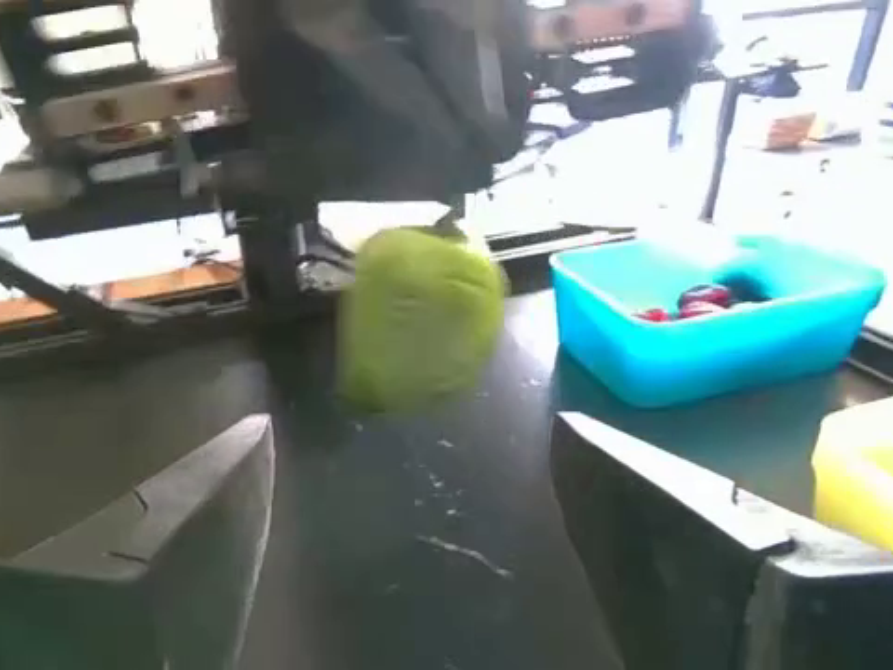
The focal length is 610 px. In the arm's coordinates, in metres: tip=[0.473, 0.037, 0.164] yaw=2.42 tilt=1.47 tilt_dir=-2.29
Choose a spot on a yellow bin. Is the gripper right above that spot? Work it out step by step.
Yellow bin: at (882, 453)
Going straight down, the gripper lands: below the image
Error right in the image: about 0.204 m
Error up in the image: about 0.119 m
Image right, in the arm's axes = (cos(yaw), sin(yaw)) = (cos(2.42), sin(2.42)) = (-0.751, 0.661)
Image up, in the arm's axes = (-sin(yaw), cos(yaw)) = (-0.661, -0.751)
Move = error right * image right + error up * image up = 0.204 * (-0.751, 0.661) + 0.119 * (-0.661, -0.751) = (-0.232, 0.045) m
Goal = tip + move = (0.473, 0.037) + (-0.232, 0.045) = (0.241, 0.082) m
Distance to move = sqrt((-0.232)^2 + 0.045^2) = 0.236 m
Lined up (within 0.02 m)? 0.236 >= 0.02, so no
